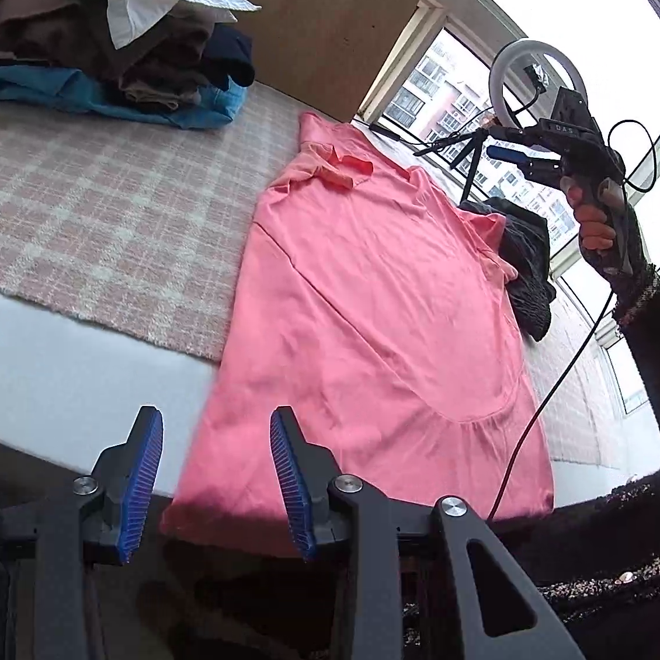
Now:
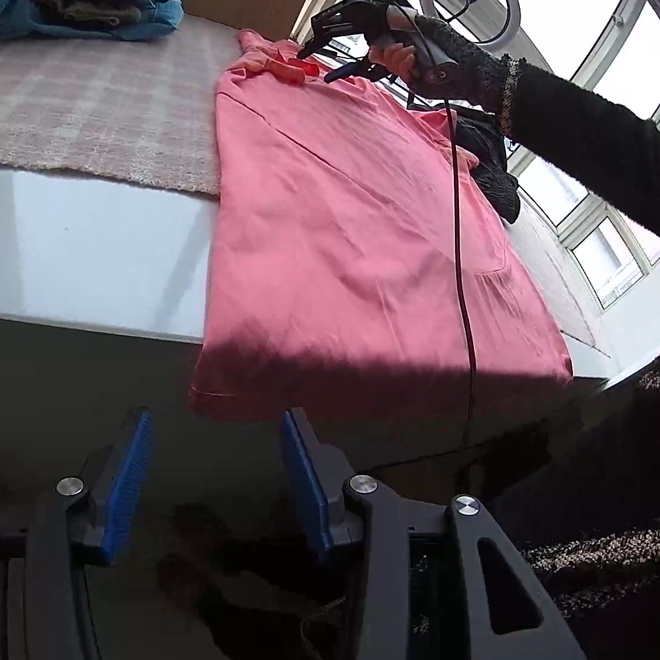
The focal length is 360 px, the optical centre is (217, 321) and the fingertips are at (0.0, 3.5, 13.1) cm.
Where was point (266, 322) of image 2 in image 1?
[223, 490]
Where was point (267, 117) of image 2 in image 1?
[294, 254]
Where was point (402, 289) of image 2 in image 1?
[368, 455]
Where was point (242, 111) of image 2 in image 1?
[270, 248]
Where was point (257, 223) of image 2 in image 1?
[246, 395]
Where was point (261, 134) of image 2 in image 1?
[281, 281]
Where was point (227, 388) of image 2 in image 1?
[189, 527]
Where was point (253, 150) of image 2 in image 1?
[267, 304]
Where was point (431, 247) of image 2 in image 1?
[419, 403]
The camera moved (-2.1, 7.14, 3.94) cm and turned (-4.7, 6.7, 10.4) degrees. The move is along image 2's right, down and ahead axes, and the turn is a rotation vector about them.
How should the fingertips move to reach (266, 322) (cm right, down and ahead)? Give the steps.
Match in image 1: (223, 490)
Lens distortion: too large to triangulate
Depth by eye ≈ 13.7 cm
Right of the camera = (x − centre x) × depth ÷ focal length = (266 − 217) × 13.7 ÷ 360 = 1.9 cm
Down from the camera = (y − centre y) × depth ÷ focal length = (322 − 321) × 13.7 ÷ 360 = 0.0 cm
Offset = (right, down, depth) − fingertips = (1.9, 0.0, 13.7) − (0.0, 3.5, 13.1) = (1.9, -3.5, 0.6) cm
Between the fingers? no
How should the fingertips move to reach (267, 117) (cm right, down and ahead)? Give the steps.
Match in image 1: (294, 254)
Lens distortion: too large to triangulate
Depth by eye ≈ 24.2 cm
Right of the camera ≈ 3.9 cm
Down from the camera ≈ -15.7 cm
Offset = (right, down, depth) − fingertips = (3.9, -15.7, 24.2) − (0.0, 3.5, 13.1) = (3.9, -19.2, 11.1) cm
Between the fingers? no
